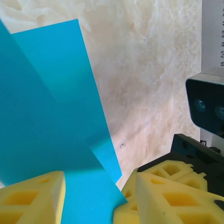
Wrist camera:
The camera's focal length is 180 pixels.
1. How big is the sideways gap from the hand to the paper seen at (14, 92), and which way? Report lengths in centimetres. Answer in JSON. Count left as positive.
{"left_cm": 3.7}
